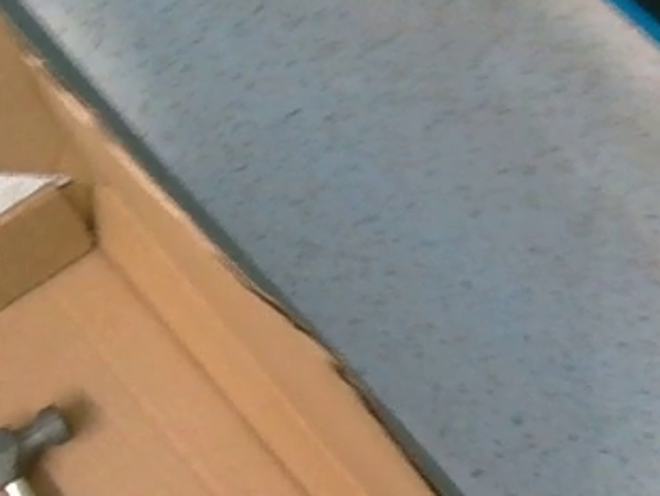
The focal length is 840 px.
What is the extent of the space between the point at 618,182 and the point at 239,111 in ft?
0.651

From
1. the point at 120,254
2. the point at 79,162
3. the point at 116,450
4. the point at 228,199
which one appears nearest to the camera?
the point at 79,162

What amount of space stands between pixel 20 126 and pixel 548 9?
0.959 ft

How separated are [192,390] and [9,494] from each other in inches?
3.43

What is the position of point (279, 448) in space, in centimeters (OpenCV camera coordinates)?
(-2.2, 9.0, 37.1)

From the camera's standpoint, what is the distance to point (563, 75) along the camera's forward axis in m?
0.455

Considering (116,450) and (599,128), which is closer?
(116,450)

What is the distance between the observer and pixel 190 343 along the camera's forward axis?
38.6 cm

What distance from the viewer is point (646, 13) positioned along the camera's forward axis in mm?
479

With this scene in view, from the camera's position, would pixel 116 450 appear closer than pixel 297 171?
Yes

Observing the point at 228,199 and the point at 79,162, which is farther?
the point at 228,199

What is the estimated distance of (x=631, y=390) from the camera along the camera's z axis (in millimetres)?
391

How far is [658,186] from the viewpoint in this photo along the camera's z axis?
1.420 ft

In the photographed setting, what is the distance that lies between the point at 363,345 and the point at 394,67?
15.3 cm

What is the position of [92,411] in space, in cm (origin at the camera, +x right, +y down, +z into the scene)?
(-10.5, 7.3, 37.6)

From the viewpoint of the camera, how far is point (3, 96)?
11.66 inches

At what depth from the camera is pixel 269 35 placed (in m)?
0.455

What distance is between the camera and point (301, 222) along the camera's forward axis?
0.417 m

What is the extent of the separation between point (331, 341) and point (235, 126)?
0.396ft

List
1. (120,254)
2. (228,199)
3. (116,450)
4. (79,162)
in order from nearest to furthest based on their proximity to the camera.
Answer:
1. (79,162)
2. (116,450)
3. (120,254)
4. (228,199)

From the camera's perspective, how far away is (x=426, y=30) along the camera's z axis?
1.511ft

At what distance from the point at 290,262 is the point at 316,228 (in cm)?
2.2

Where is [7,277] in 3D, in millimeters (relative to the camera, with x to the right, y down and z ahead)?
(-139, 14, 380)
